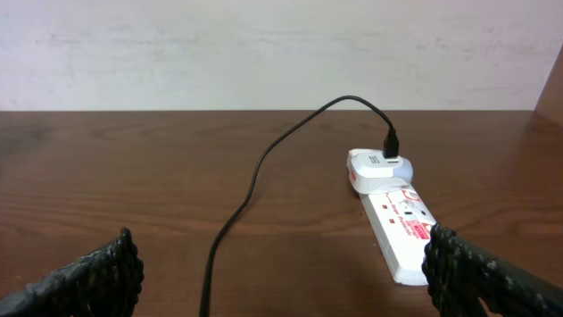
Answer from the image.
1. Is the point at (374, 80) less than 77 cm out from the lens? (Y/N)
Y
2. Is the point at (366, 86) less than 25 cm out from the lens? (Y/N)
N
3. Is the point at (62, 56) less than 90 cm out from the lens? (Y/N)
Y
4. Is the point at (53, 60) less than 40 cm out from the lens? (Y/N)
N
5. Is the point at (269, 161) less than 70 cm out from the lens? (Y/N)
Y
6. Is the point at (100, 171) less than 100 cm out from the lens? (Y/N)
Y
